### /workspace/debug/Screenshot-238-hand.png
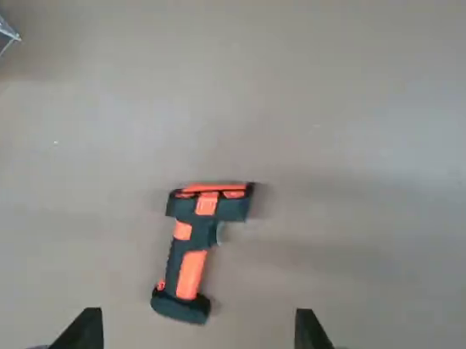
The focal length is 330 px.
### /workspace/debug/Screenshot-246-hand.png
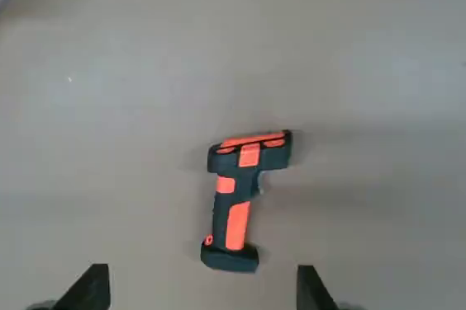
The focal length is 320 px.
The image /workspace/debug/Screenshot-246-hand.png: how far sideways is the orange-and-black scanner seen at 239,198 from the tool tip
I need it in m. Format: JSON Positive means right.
{"right_m": 0.026}

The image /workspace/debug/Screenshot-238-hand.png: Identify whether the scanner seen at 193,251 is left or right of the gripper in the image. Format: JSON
{"result": "left"}

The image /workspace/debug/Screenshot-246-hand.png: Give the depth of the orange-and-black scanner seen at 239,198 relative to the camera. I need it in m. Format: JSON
{"result_m": 0.391}

